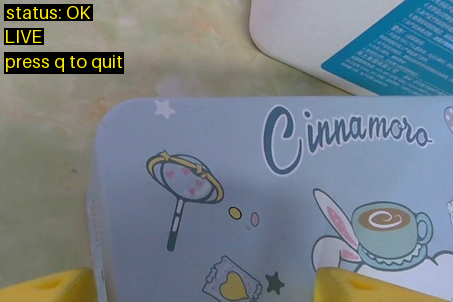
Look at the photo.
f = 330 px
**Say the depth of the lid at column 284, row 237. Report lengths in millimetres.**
roughly 99 millimetres

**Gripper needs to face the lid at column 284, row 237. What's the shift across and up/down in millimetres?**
24 millimetres right, 4 millimetres up

